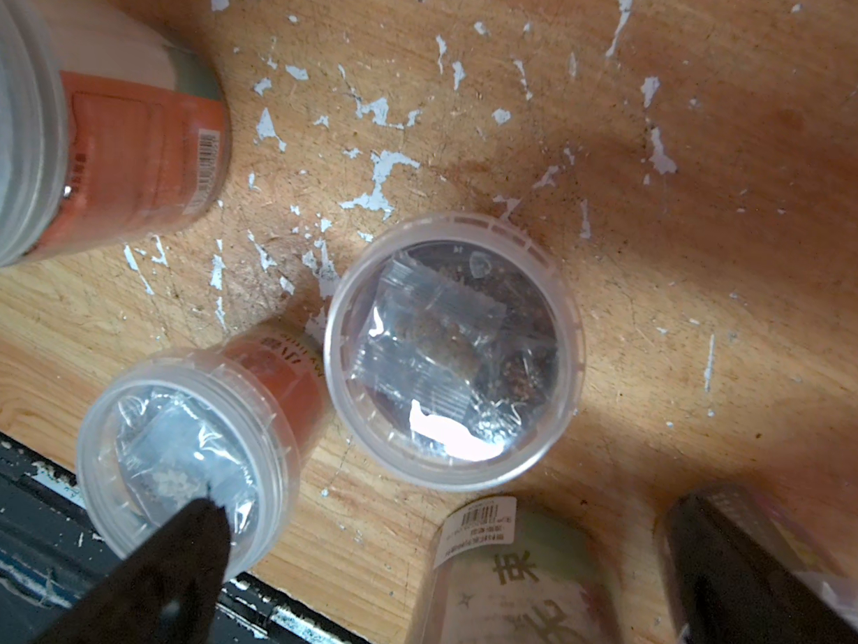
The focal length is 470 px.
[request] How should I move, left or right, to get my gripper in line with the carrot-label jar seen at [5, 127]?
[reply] left
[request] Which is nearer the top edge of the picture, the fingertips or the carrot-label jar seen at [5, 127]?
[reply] the carrot-label jar seen at [5, 127]
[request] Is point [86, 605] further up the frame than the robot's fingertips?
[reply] no
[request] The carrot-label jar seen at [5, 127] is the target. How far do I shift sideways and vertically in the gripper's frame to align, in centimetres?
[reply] 10.4 centimetres left, then 6.4 centimetres up
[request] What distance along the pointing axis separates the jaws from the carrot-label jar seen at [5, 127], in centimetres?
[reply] 4.8 centimetres
